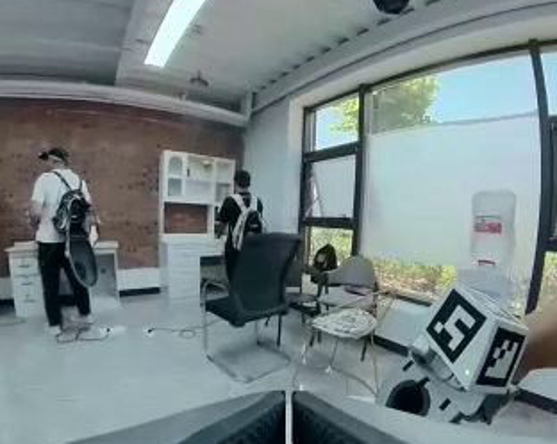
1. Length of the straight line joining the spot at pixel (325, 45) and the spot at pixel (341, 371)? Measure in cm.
Roughly 297.8cm in a straight line.
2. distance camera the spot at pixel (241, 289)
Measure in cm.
159.6cm or so.
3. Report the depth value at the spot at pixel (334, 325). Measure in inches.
Around 54.2in.
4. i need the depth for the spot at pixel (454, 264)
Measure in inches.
Looks like 77.3in.
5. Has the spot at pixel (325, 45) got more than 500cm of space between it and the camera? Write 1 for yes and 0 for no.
0
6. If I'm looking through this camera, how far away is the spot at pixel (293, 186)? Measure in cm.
Depth: 337.5cm.
